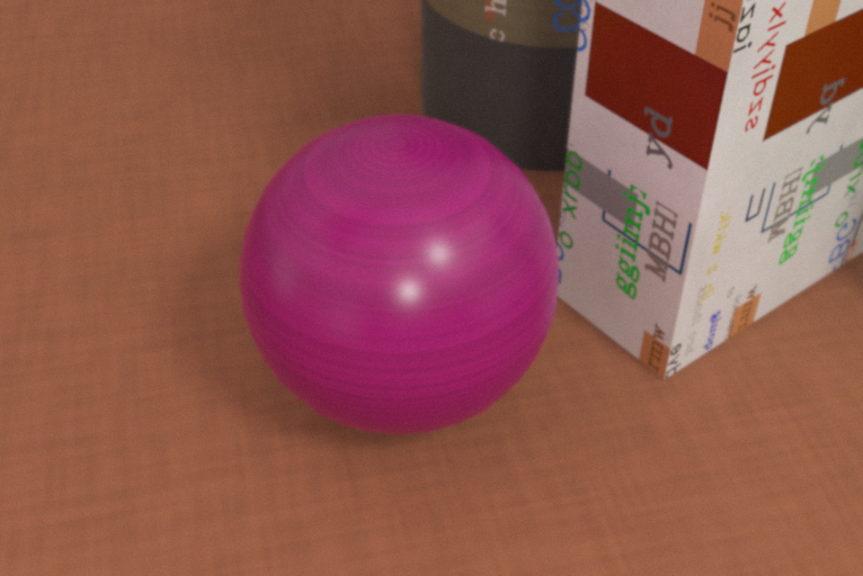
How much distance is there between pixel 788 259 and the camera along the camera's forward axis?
263 millimetres

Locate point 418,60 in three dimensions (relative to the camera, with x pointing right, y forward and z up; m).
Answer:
(-0.004, 0.364, 0.075)

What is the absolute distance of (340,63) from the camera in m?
0.36

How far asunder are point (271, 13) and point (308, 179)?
0.20 m

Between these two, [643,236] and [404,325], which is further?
[643,236]

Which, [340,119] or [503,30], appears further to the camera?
[340,119]

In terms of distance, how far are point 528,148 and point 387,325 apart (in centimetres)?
12.6

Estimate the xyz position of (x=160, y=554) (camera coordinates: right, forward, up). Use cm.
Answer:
(-5.4, 22.1, -5.3)

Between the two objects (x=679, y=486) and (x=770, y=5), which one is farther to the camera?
(x=679, y=486)

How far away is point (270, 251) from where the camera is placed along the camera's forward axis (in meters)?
0.21

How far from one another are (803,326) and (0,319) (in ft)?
0.65

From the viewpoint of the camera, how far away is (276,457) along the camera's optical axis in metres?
0.24

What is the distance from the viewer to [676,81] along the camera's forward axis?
0.21 metres

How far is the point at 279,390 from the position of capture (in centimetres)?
25.4

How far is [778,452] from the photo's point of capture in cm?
24.1

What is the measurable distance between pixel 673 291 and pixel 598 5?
63mm

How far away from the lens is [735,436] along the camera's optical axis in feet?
0.80
